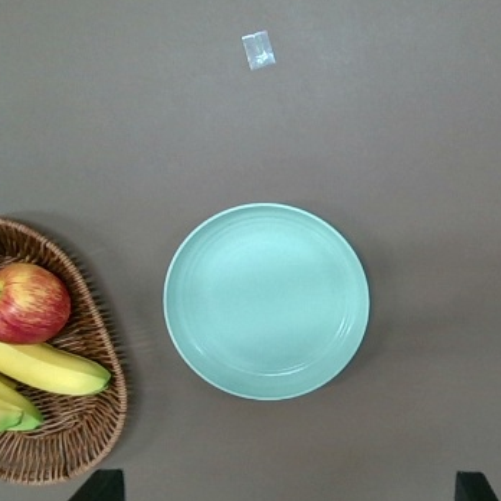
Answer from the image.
Would a 0.09 m slot accommodate the plate at 267,298 widthwise?
(a) No
(b) Yes
a
How far away from the viewer does the basket sit?
(a) 0.992 m
(b) 0.574 m
b
depth from camera for the small pale scrap
(a) 2.354 m
(b) 1.092 m
(c) 5.075 m
(d) 0.506 m
d
